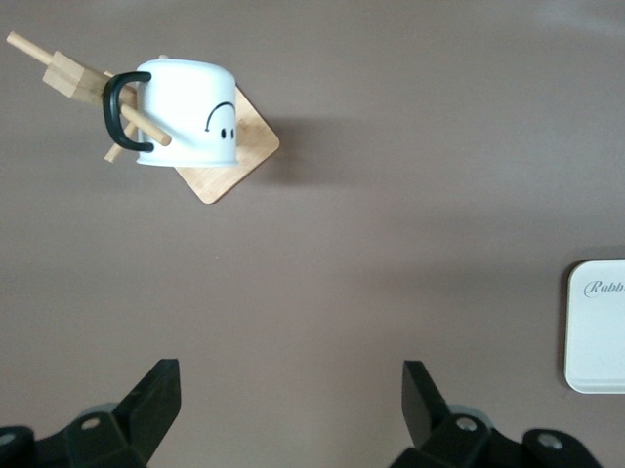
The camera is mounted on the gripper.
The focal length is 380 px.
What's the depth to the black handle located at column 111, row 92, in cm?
29.7 centimetres
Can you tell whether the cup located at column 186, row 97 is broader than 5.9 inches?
no
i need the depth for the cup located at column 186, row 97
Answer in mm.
309 millimetres
